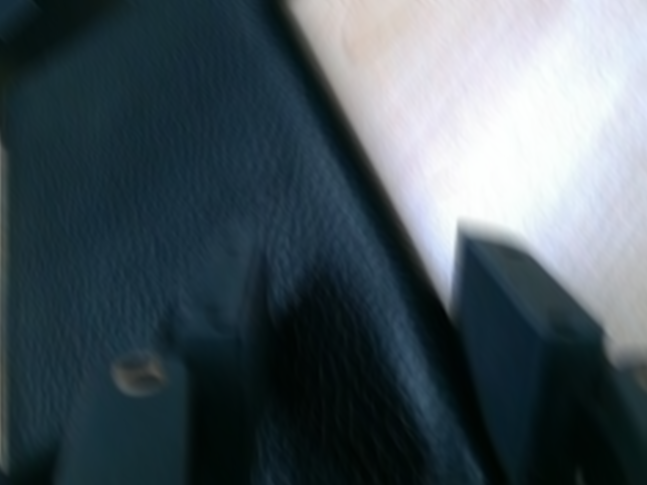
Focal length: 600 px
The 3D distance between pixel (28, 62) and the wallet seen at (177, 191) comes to 99 mm.
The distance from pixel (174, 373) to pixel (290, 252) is 40 mm.
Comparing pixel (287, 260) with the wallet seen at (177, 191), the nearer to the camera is pixel (287, 260).
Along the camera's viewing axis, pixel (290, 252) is 104 mm out.
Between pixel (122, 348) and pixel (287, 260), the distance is 37 mm.
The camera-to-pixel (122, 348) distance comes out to 112 mm.
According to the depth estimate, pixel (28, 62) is 191 mm from the camera.
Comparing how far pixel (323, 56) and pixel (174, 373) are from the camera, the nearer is pixel (174, 373).
